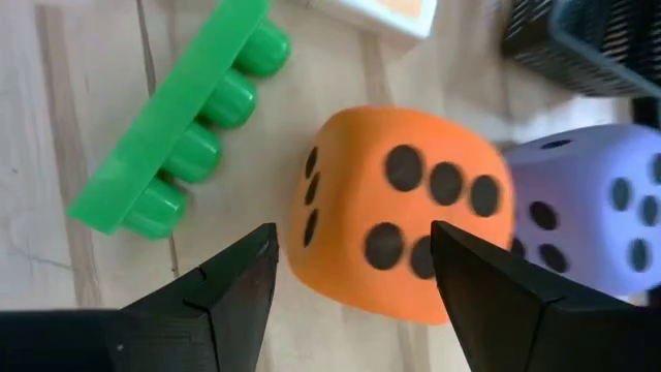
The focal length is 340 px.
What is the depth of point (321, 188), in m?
0.137
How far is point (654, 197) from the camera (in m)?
0.163
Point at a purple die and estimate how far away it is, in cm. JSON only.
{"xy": [598, 207], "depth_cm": 15.1}
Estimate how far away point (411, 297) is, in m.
0.122
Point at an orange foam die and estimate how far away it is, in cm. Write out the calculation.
Location: (398, 216)
Edges: (372, 311), (434, 116)
Size in pixels = sqrt((434 - 372)^2 + (311 - 116)^2) = 205 px
True size ≈ 7.8 cm
Depth = focal length * true size / size in pixels = 340 * 7.8 / 205 = 12.9 cm
